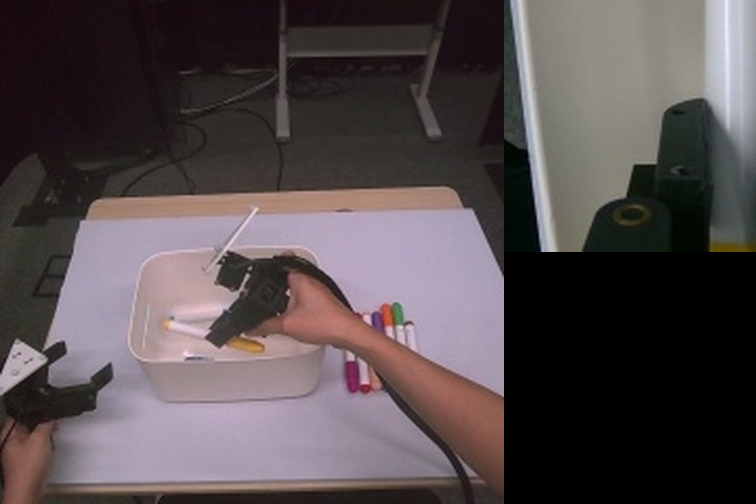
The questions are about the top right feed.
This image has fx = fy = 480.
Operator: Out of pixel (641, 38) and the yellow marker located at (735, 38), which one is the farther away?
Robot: pixel (641, 38)
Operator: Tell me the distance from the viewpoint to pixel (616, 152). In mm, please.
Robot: 143 millimeters
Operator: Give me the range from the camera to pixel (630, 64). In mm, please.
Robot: 172 millimeters
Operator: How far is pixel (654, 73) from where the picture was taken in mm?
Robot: 191 millimeters
